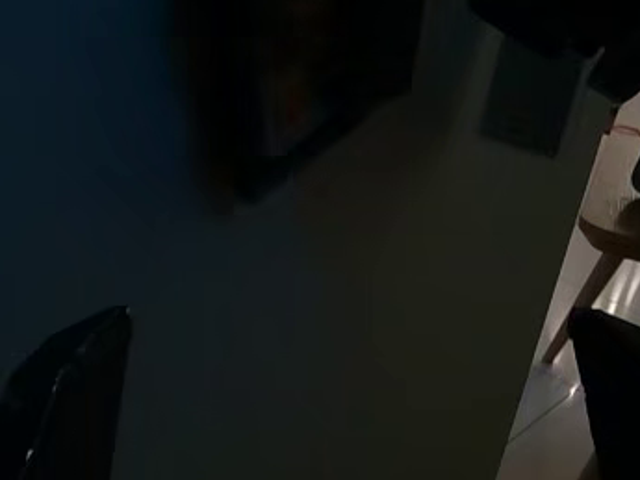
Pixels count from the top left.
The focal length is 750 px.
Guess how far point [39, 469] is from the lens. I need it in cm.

7.2 centimetres.

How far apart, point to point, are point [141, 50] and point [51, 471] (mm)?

129 millimetres.

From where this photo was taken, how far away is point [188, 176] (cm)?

20.8 centimetres.

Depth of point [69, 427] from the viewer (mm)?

81 millimetres.

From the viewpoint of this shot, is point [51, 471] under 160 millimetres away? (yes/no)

Yes.

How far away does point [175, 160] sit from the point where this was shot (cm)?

20.2 centimetres.

